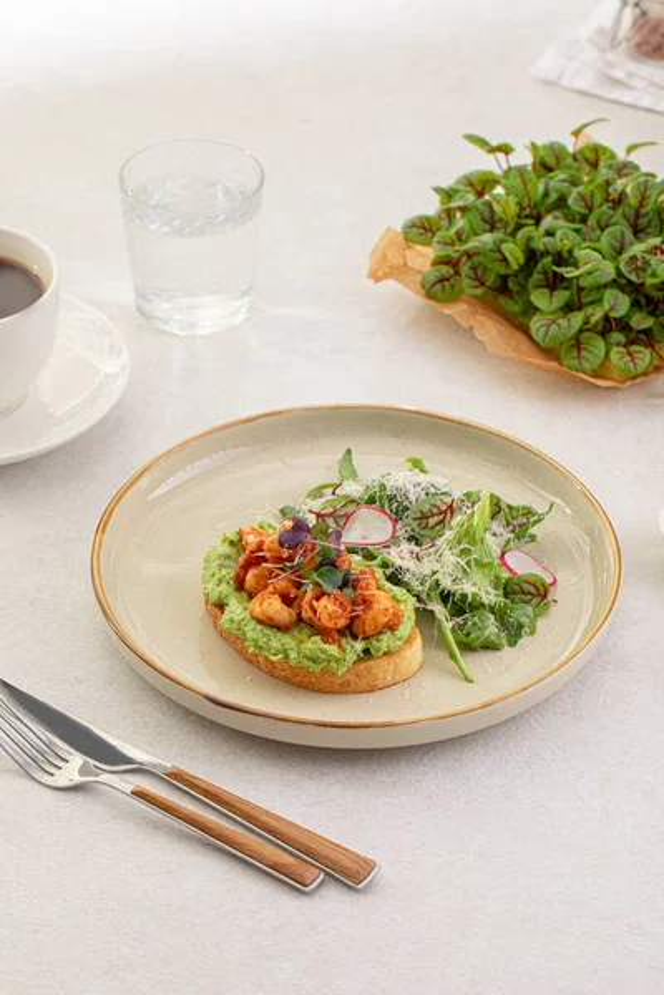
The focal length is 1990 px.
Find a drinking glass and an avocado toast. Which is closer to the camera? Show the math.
Drinking glass: pixel (191, 232), depth ≈ 120.4 cm
Avocado toast: pixel (309, 611), depth ≈ 92.4 cm
Depths: 92.4 < 120.4
Closer: avocado toast
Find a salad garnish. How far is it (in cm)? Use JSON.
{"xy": [429, 549], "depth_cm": 99.3}
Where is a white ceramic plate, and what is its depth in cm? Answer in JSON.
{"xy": [278, 476], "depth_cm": 107.9}
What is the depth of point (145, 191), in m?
1.234
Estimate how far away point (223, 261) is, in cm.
121.8
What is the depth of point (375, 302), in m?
1.274
